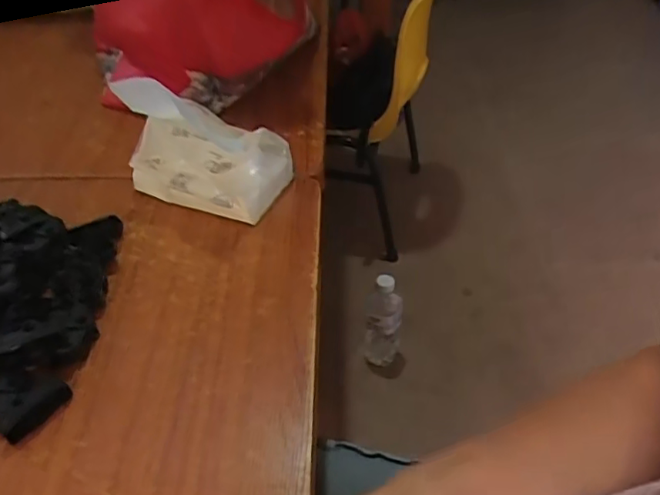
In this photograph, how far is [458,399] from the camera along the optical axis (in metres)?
1.07

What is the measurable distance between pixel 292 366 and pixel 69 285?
0.19 metres

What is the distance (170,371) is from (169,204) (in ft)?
0.62

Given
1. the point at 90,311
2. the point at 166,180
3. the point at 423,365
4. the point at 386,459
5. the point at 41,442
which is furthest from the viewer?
the point at 423,365

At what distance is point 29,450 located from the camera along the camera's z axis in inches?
14.64

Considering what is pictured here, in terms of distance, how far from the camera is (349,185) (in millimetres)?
1197

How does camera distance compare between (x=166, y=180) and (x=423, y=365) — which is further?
(x=423, y=365)

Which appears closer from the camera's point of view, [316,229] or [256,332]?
[256,332]

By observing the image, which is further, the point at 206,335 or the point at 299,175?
the point at 299,175

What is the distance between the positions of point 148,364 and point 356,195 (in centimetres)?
84.6

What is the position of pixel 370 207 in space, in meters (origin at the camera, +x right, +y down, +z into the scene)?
(0.089, -0.087, 1.256)

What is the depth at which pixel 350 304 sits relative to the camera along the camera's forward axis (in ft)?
4.07

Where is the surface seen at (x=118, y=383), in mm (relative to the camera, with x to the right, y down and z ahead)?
(-150, 97, 411)

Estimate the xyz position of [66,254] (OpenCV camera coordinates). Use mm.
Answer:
(-221, 6, 488)

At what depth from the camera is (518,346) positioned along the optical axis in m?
1.22

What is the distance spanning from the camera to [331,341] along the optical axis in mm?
1147

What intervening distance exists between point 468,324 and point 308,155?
2.468 feet

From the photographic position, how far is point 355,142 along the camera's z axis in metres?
1.13

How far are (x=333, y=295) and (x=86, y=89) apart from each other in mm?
675

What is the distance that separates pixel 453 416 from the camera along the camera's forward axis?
1.03 m

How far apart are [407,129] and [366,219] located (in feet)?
0.97

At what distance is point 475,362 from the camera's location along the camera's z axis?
1.20 m

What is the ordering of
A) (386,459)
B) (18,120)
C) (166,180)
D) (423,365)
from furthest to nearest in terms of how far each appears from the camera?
(423,365), (18,120), (166,180), (386,459)
